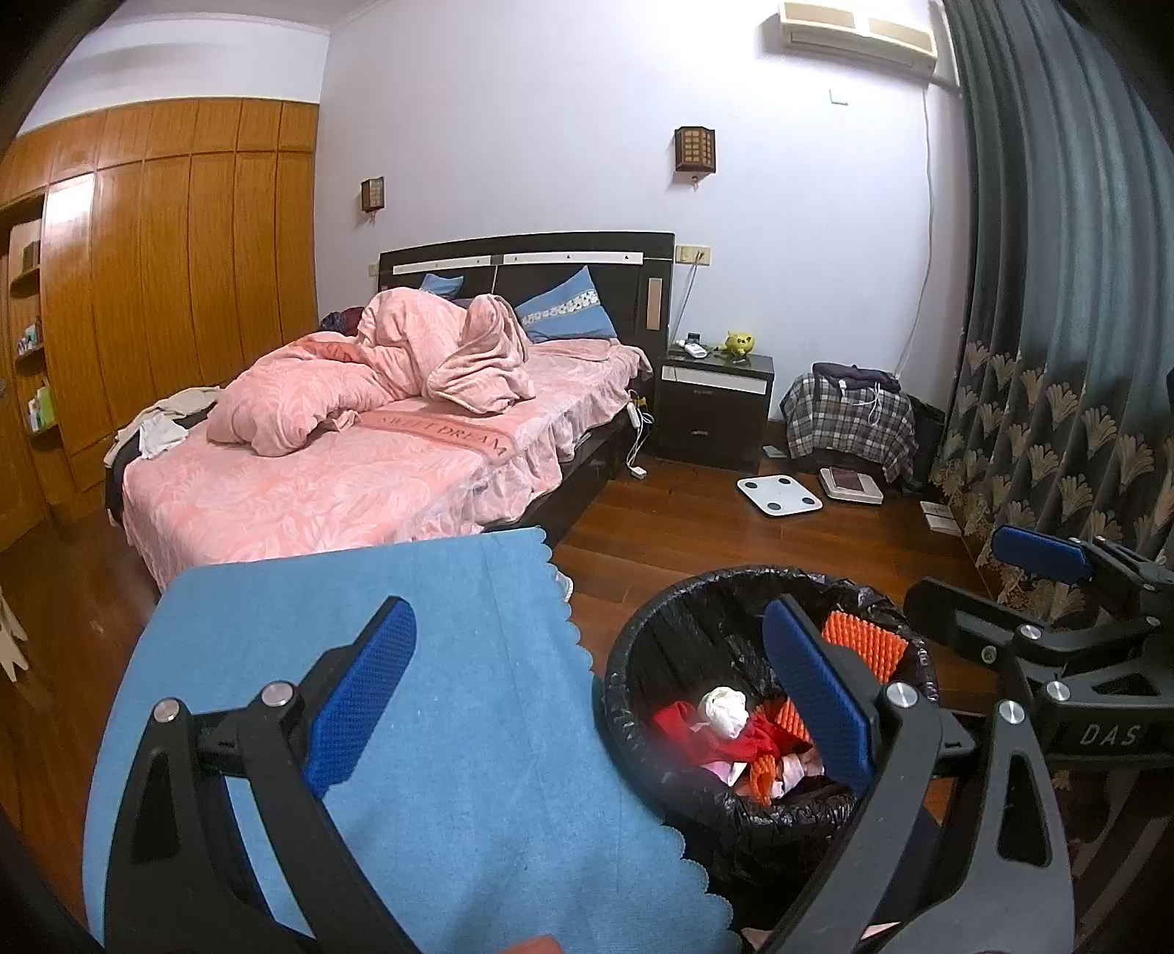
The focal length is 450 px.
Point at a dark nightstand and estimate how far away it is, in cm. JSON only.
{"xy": [715, 405], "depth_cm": 185.1}
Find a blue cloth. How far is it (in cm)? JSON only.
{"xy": [441, 660], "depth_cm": 41.3}
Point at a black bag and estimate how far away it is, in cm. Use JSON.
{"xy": [740, 586], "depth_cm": 51.2}
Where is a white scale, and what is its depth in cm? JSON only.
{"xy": [778, 494], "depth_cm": 174.3}
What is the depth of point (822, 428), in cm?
180.2
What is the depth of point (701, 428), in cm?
192.2
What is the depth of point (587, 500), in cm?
165.2
